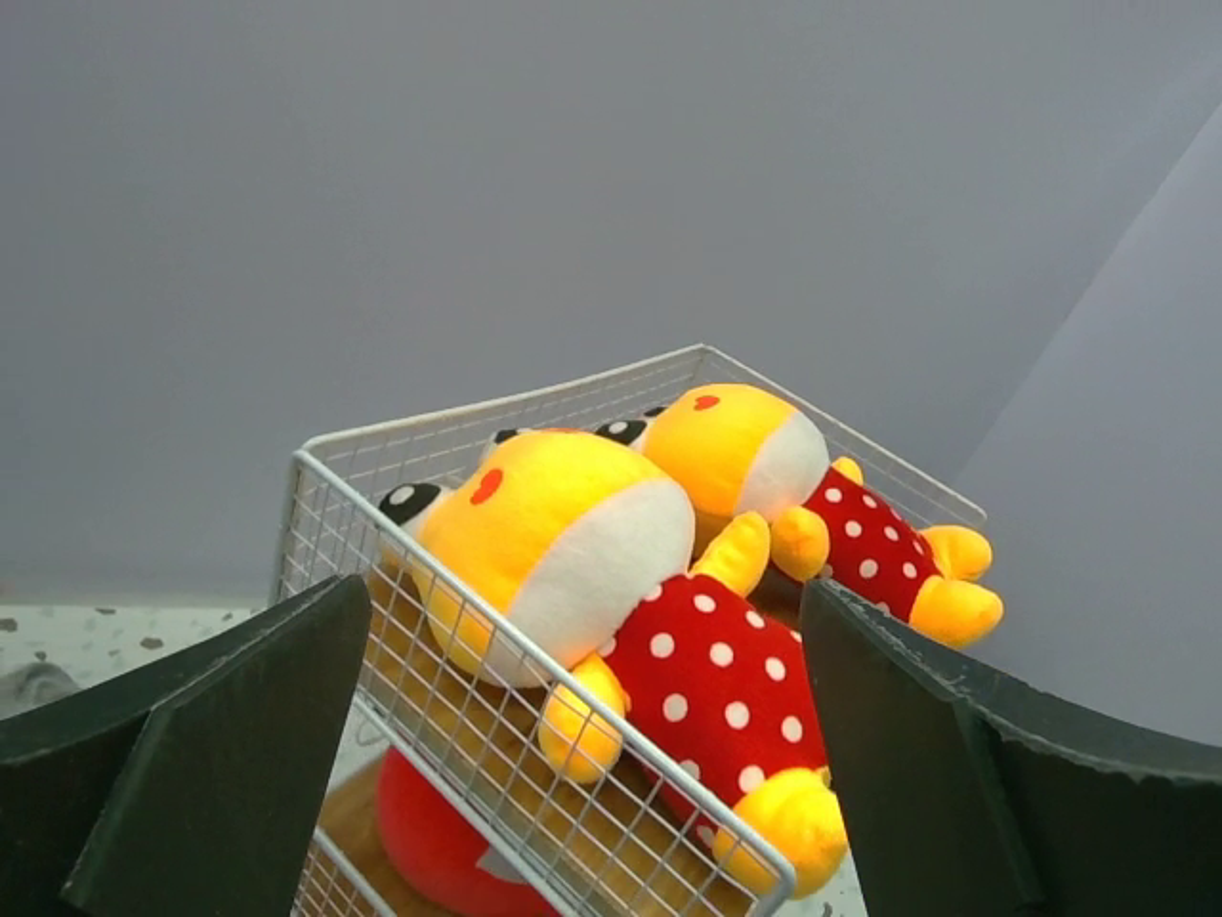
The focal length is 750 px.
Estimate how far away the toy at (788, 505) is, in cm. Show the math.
Physical span: about 18.5 cm
Edges: (652, 411), (981, 637)
Apparent span = sqrt((981 - 652)^2 + (637 - 411)^2) = 399 px
Depth = focal length * physical span / apparent span = 750 * 18.5 / 399 = 34.8 cm
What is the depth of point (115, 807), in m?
0.07
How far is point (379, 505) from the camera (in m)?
0.29
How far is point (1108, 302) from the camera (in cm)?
92.9
